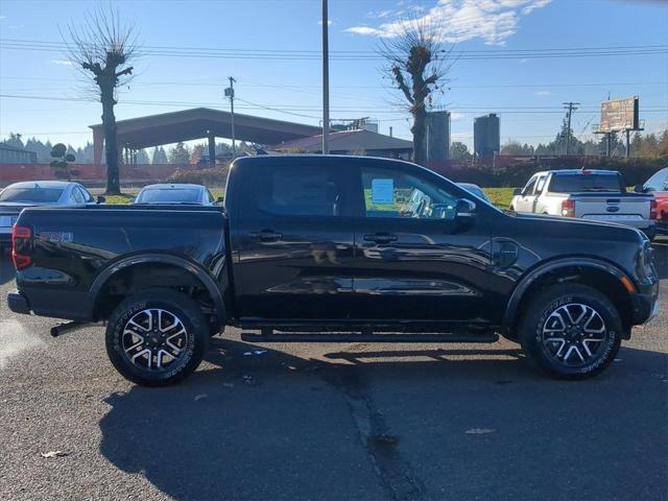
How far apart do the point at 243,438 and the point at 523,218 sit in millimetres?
3084

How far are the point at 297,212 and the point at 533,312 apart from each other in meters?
2.23

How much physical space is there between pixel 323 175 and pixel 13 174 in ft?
169

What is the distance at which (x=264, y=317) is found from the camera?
5.64m

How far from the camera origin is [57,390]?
17.4 feet

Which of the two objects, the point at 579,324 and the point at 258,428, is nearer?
the point at 258,428

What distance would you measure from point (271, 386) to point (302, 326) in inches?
22.9

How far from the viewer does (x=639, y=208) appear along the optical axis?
41.4 feet

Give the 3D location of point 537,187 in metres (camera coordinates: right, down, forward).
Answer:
(4.92, -1.53, 15.35)

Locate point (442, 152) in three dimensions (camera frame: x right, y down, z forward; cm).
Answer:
(913, -825, 5353)

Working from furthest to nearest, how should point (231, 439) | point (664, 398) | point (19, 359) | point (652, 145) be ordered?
point (652, 145)
point (19, 359)
point (664, 398)
point (231, 439)

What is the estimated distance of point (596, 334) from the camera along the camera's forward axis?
5.50 m

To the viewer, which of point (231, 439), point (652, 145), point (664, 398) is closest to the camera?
point (231, 439)

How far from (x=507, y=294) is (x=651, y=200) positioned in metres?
8.80

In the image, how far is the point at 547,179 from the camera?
1459 centimetres

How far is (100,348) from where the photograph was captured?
6.62 metres

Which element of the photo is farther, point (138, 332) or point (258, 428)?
point (138, 332)

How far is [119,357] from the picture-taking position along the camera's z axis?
534cm

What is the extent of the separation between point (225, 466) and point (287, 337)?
5.48ft

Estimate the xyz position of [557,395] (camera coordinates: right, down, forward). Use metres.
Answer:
(1.84, 1.19, 5.20)

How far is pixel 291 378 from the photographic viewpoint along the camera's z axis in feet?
18.7

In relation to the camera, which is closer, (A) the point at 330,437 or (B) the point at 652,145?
(A) the point at 330,437

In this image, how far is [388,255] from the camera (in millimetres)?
5449
